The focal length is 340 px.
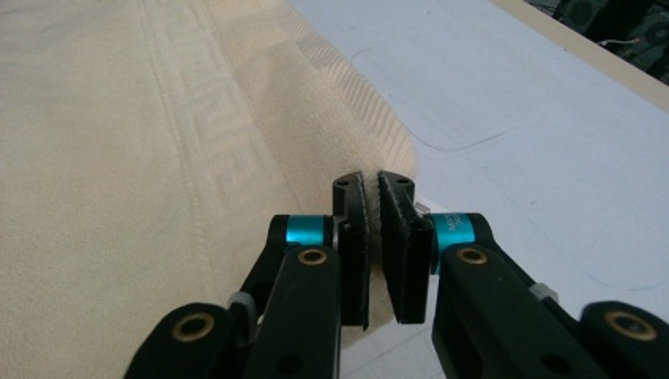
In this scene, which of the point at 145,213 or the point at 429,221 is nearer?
the point at 429,221

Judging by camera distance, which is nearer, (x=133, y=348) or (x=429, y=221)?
(x=429, y=221)

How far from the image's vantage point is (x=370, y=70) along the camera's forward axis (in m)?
0.312

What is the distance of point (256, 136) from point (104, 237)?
111mm

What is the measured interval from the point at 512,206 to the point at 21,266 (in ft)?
0.950

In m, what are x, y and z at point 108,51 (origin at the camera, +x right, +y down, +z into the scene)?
(-0.204, -0.124, 0.307)

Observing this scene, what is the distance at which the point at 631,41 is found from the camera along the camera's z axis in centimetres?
130.9

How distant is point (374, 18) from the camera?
375 mm

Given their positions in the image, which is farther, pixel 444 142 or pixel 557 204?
pixel 444 142

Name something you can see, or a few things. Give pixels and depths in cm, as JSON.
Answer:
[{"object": "blue sleeve", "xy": [453, 229], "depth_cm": 8.1}]

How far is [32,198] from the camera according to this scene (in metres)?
0.208

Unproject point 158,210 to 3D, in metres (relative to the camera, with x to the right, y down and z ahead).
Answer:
(-0.107, 0.013, 0.208)

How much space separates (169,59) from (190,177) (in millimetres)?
142

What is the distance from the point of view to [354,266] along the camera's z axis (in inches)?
3.15

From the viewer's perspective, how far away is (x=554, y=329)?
49 millimetres

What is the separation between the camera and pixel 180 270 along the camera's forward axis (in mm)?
186

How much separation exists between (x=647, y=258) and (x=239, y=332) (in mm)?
256

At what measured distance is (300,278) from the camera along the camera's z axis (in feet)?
0.204
